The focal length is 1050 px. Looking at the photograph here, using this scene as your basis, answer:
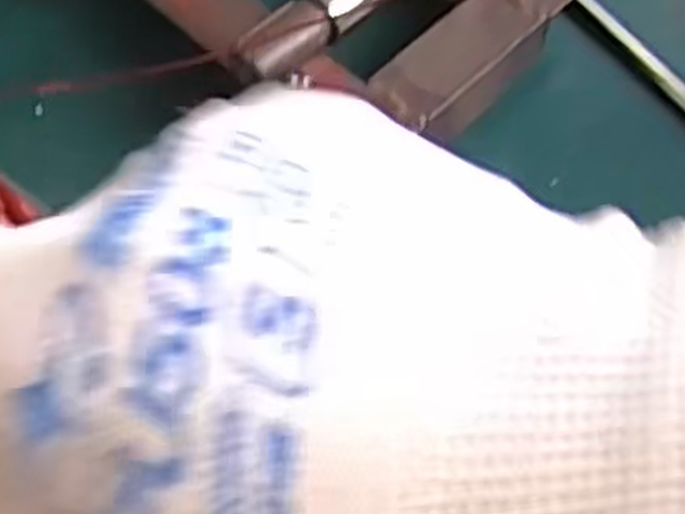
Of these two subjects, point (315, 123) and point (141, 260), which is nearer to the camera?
point (141, 260)

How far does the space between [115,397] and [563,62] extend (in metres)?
0.359

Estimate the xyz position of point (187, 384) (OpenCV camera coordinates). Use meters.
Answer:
(-0.017, 0.014, 0.118)

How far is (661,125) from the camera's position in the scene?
420 millimetres

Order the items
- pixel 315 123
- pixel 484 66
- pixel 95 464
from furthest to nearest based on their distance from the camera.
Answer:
1. pixel 484 66
2. pixel 315 123
3. pixel 95 464

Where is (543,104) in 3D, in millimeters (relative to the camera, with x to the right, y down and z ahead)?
(82, -63, 434)

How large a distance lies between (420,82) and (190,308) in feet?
0.945

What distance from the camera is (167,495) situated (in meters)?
0.115

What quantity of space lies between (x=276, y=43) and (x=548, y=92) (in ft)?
0.401

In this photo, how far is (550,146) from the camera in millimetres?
424

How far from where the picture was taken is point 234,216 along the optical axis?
12.9 centimetres

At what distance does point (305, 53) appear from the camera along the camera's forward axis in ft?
1.273

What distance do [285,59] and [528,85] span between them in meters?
0.113

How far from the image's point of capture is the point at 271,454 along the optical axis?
4.57 inches

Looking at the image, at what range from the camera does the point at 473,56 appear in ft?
1.320

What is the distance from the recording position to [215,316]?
121 mm

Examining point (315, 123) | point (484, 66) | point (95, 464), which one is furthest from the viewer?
point (484, 66)

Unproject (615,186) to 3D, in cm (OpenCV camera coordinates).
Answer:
(10.4, -2.7, 41.0)

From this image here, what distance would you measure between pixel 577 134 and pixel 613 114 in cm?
1.7

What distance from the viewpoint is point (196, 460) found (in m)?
0.116

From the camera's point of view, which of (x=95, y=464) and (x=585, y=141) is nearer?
(x=95, y=464)

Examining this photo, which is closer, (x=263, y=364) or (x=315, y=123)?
(x=263, y=364)
